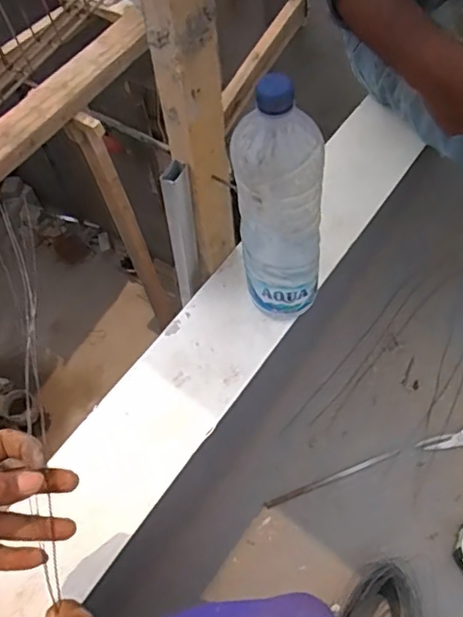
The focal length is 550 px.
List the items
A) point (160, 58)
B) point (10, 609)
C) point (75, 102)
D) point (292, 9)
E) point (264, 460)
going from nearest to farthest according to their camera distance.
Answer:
point (160, 58), point (10, 609), point (264, 460), point (75, 102), point (292, 9)

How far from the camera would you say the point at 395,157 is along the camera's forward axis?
0.80 metres

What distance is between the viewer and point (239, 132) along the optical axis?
48.1 centimetres

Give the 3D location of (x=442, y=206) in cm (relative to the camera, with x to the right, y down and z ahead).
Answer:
(37.7, -18.2, 95.7)

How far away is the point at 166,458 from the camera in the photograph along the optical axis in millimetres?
605

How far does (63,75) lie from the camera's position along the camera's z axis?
188.2 cm

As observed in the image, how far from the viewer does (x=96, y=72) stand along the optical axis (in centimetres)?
191.6

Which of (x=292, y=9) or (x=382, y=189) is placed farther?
(x=292, y=9)

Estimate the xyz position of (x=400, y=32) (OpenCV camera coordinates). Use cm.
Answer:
(18.0, -29.4, 57.1)

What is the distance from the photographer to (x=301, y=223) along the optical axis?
20.77 inches

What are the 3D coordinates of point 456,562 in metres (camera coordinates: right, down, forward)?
(0.294, 0.332, 0.709)

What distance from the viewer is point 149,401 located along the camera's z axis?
25.14 inches

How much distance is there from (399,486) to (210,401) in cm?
31.9

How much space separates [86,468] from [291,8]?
2229mm

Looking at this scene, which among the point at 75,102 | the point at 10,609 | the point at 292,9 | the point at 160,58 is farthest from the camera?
the point at 292,9

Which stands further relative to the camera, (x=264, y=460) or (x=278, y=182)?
(x=264, y=460)

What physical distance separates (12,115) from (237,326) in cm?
146.2

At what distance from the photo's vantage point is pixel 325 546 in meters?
0.73

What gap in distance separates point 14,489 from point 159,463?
23.1 centimetres

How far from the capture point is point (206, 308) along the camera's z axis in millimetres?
704

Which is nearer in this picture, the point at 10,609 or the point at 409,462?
the point at 10,609

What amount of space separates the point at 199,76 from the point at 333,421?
0.52m

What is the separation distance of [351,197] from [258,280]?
26.2cm
